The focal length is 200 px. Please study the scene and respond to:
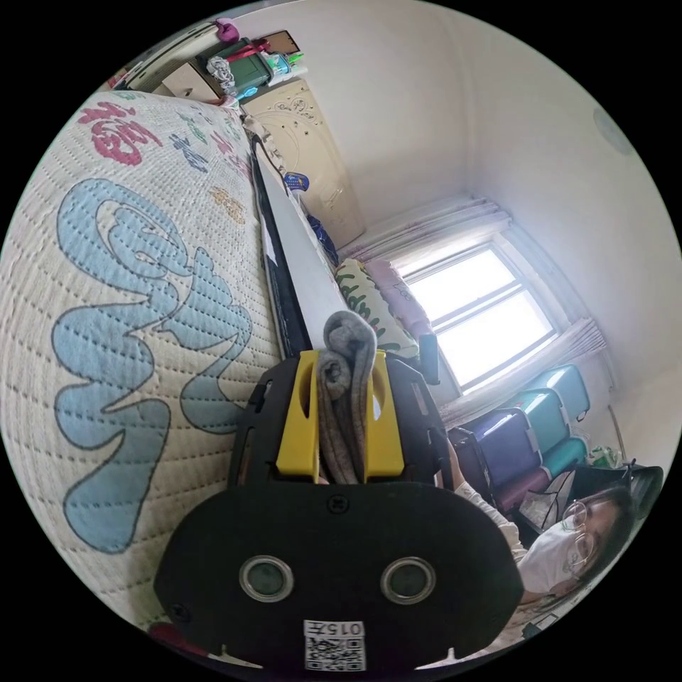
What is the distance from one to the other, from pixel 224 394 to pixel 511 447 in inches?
72.36

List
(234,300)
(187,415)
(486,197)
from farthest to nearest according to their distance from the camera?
1. (486,197)
2. (234,300)
3. (187,415)

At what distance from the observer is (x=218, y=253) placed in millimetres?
187

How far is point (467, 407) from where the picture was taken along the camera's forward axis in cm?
174.9

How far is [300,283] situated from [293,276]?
0.027 m

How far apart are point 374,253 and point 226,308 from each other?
2.902 metres

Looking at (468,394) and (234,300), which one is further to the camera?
(468,394)

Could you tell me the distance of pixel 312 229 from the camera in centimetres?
198.7

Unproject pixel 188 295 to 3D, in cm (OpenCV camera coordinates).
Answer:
(-12.4, -4.1, 12.6)

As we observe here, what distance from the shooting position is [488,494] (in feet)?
3.240

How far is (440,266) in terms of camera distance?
2.792 metres

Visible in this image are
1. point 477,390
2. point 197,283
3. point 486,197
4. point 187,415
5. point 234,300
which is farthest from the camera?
point 486,197

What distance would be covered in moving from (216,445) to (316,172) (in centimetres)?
293.7

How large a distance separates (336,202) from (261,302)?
9.814ft

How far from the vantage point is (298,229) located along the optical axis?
82.3 cm

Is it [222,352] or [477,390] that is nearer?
[222,352]

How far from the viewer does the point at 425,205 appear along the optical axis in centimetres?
277.2

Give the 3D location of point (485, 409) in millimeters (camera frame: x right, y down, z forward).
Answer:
(1421, 623, 1673)

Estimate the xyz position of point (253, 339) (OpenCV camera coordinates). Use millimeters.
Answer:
(-95, -9, 192)

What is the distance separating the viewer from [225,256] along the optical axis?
201mm

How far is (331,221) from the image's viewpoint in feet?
8.797

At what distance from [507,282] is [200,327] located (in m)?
3.604

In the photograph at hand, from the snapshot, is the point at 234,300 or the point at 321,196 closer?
the point at 234,300
